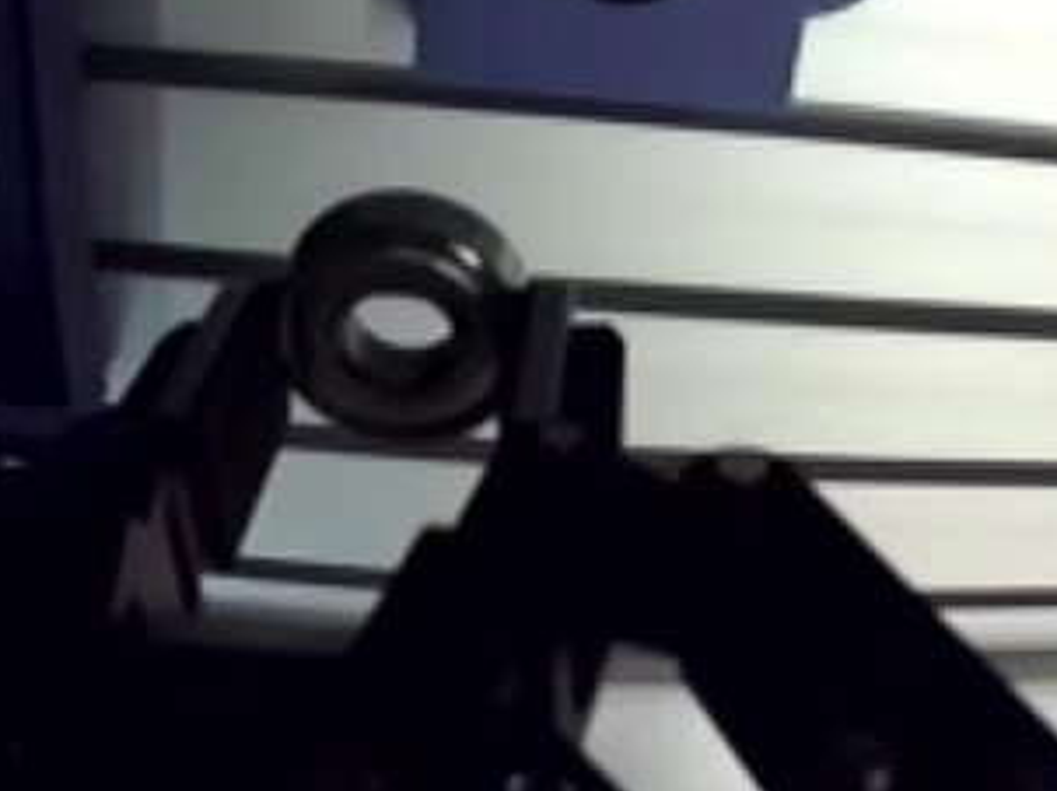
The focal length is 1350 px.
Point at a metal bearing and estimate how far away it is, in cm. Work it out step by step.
Location: (393, 243)
Opposite edges: (376, 430), (421, 193)
Apparent size = √((421 − 376)² + (430 − 193)²) = 241 px
Actual size ≈ 3.2 cm
Distance from the camera = focal length × actual size / apparent size = 1350 × 3.2 / 241 = 17.9 cm
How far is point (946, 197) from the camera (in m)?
0.309
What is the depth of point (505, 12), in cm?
25.2
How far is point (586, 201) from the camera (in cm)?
30.3
